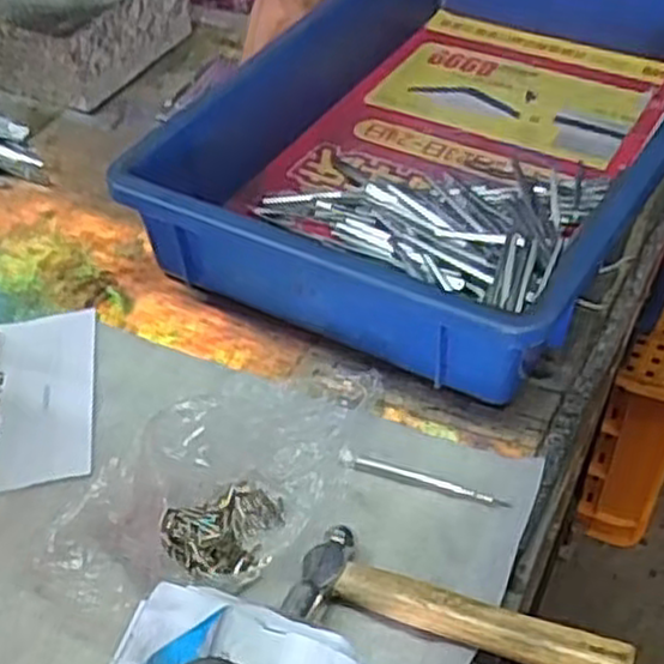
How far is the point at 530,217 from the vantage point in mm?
574

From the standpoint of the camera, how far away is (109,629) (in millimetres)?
404

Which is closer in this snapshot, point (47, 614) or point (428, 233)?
point (47, 614)

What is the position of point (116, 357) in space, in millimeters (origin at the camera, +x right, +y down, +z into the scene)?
(-131, 18, 540)

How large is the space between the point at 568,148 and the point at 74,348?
1.239 feet

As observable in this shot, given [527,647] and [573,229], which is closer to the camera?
[527,647]

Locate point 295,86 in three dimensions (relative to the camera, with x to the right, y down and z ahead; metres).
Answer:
(-0.027, -0.173, 0.689)

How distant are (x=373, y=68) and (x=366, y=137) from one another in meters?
0.095

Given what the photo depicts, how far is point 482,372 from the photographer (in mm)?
489

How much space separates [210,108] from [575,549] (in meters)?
0.696

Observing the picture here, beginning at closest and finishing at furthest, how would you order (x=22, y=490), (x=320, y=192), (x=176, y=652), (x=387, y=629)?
(x=176, y=652) < (x=387, y=629) < (x=22, y=490) < (x=320, y=192)

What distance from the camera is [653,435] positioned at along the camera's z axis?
94.2cm

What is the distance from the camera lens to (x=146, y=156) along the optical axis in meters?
0.569

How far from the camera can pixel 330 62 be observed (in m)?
0.720

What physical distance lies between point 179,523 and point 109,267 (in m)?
0.230

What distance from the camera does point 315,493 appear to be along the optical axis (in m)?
0.451

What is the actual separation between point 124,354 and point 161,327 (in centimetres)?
3.0

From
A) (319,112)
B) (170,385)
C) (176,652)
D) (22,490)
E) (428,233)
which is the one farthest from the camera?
(319,112)

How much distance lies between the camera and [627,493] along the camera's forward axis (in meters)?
0.987

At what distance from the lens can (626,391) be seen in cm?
89.2

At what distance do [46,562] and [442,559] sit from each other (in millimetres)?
195

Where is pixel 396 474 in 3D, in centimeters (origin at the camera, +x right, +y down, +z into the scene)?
(3.4, 7.7, 46.4)

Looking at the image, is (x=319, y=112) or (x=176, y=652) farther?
(x=319, y=112)
